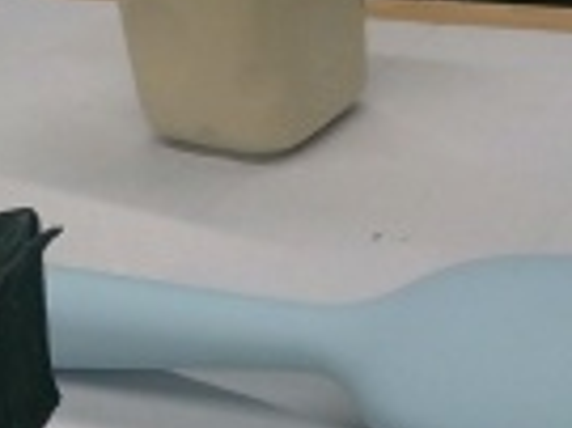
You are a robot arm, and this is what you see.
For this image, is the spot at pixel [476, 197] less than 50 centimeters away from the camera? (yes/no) Yes
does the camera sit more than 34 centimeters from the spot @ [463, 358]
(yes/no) No
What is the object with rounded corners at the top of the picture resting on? It is resting on a whitish, flat surface.
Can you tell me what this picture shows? It shows a pale blue object with a narrow handle-like part and a beige object with rounded corners on a whitish surface, with a dark piece at the left edge.
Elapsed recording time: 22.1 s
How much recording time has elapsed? The elapsed recording time is 22.1 s.
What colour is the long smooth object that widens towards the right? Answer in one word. Blue
